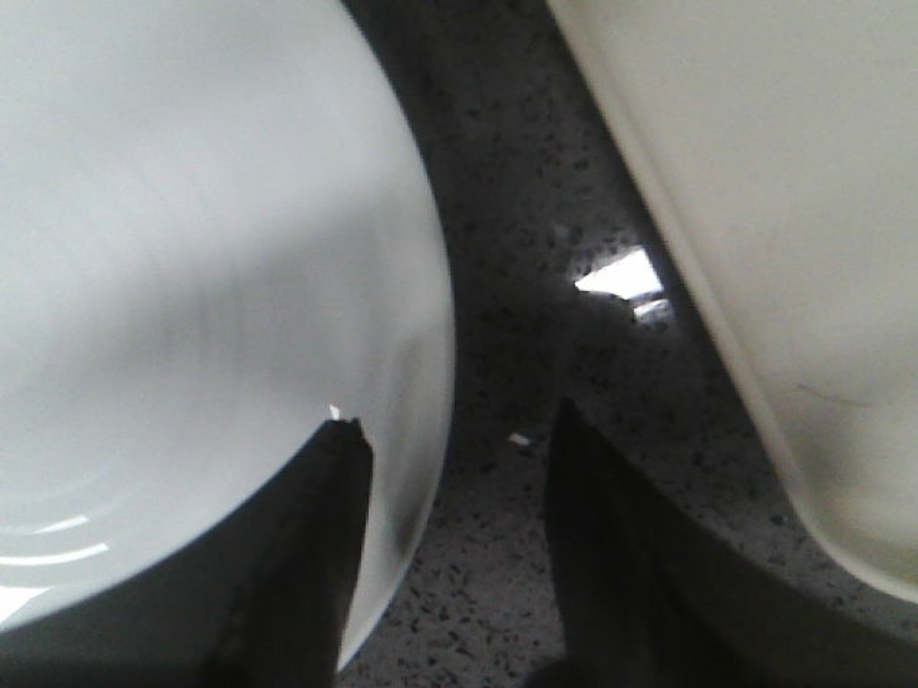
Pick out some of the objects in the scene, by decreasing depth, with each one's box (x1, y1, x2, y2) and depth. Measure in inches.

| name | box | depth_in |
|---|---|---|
| white plate | [0, 0, 453, 656] | 5.1 |
| white plate | [551, 0, 918, 602] | 4.7 |

